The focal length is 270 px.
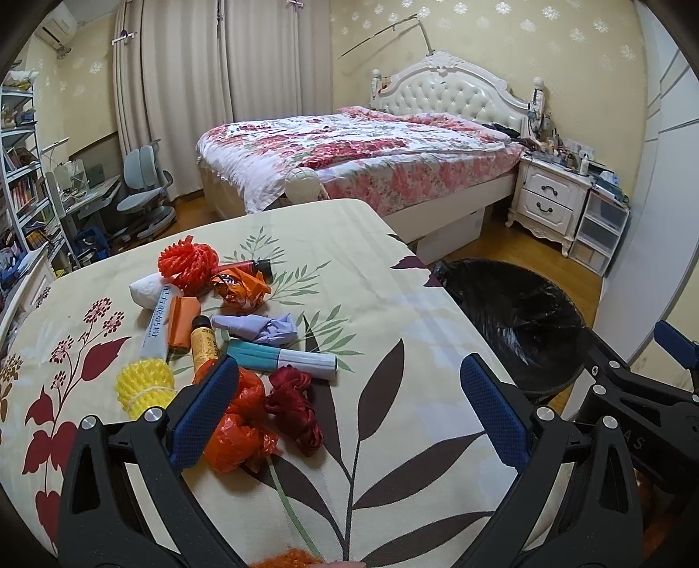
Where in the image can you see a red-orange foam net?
(188,262)

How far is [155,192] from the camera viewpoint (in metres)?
1.763

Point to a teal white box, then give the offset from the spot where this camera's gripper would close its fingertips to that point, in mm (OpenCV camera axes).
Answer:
[284,358], offset (-50, 22, 64)

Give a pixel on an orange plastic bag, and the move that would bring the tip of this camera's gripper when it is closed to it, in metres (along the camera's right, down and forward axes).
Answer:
(242, 428), offset (-0.065, 0.053, 0.007)

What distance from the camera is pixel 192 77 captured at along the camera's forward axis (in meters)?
1.735

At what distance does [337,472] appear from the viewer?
0.455 ft

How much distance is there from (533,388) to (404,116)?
2198mm

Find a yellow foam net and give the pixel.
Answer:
[144, 386]

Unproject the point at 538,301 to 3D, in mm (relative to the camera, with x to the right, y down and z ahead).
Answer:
(327, 32, 386)

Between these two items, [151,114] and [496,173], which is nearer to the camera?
[496,173]

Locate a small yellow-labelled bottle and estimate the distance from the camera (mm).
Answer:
(203, 345), 190 mm

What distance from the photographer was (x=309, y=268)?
0.306 meters

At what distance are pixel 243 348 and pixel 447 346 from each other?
0.173 metres

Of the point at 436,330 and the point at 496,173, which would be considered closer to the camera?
the point at 436,330

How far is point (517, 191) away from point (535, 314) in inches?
62.72

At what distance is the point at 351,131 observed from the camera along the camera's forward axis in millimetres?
1174

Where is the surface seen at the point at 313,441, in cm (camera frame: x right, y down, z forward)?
(-2.3, 9.7, 14.5)

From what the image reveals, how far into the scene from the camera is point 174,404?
68 mm

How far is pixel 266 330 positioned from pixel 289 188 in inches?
19.88

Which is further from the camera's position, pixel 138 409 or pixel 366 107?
pixel 366 107

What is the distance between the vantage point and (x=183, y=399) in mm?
72

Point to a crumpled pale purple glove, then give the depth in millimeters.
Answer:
[262, 327], 212 millimeters

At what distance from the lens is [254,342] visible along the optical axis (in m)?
0.209
